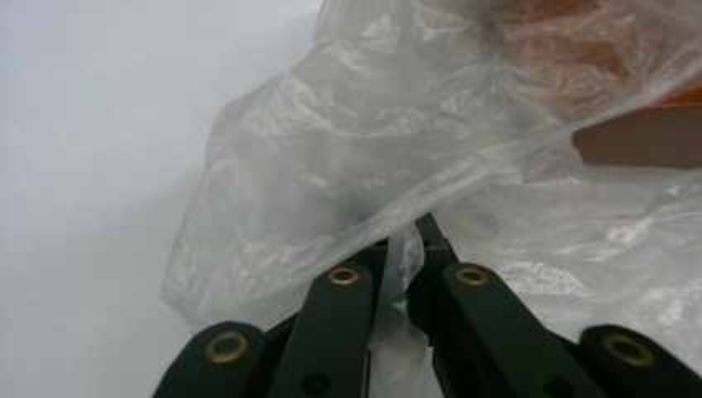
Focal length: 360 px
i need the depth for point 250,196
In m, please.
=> 0.108 meters.
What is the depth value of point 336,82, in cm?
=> 12.2 centimeters.
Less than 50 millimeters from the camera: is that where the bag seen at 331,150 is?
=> No.
